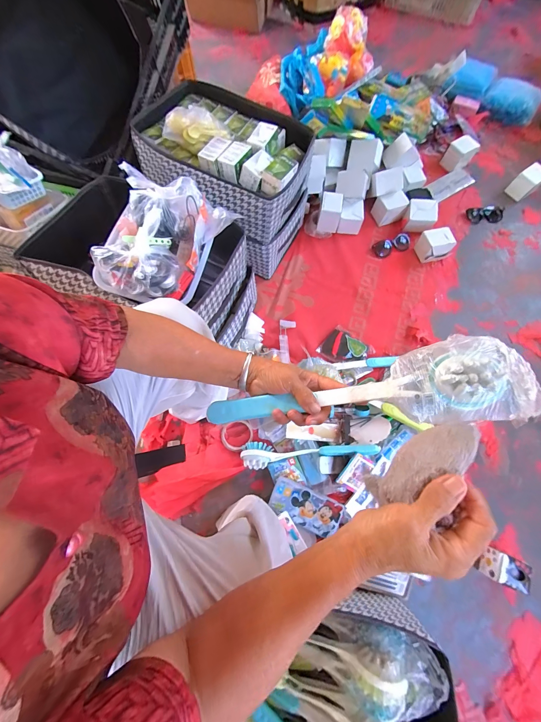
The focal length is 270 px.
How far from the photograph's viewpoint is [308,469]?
0.72 metres

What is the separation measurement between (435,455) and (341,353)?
24.64 inches

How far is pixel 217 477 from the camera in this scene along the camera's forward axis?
0.70 m

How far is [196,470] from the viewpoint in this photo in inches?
27.52

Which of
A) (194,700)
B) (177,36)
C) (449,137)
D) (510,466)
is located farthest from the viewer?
(449,137)

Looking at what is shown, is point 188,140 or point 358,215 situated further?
point 358,215

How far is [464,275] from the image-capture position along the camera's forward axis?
0.95 metres

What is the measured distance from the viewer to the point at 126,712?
184 millimetres

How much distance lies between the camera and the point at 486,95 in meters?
1.24

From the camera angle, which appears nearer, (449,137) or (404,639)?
(404,639)

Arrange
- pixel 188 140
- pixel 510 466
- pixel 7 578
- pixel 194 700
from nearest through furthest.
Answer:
pixel 7 578, pixel 194 700, pixel 188 140, pixel 510 466

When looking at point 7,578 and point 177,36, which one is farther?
point 177,36

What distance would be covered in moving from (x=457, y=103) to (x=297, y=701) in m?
2.12

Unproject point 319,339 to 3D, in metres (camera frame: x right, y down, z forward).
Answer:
(0.159, -0.071, 0.883)

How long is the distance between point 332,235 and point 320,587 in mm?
1046

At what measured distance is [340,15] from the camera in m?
0.93

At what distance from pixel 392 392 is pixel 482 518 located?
0.455 ft

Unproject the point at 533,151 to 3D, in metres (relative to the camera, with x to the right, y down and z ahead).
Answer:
(1.148, -0.914, 1.185)

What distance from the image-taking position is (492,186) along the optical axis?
110.7cm

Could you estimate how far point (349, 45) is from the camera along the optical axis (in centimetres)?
93.8

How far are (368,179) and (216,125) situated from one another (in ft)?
1.86

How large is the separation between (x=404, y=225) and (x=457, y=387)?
3.035 feet

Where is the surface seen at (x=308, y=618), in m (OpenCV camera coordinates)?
(0.032, 0.219, 0.232)
